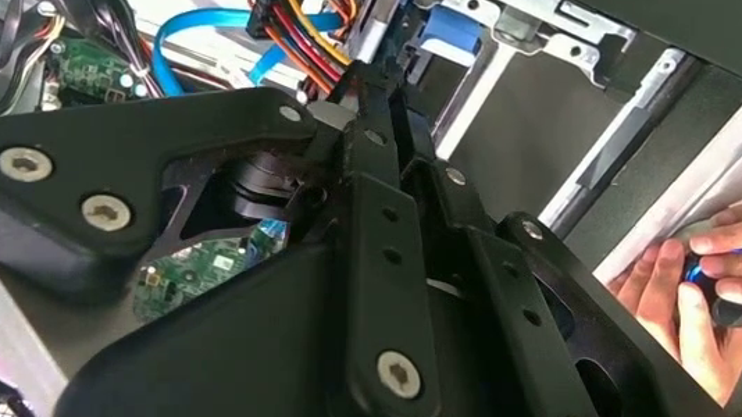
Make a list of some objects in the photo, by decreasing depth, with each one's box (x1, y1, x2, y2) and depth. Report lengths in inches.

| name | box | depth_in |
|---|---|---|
| green circuit board | [133, 229, 282, 322] | 16.3 |
| green circuit board | [54, 38, 136, 103] | 12.8 |
| blue plastic latch | [421, 6, 482, 68] | 6.5 |

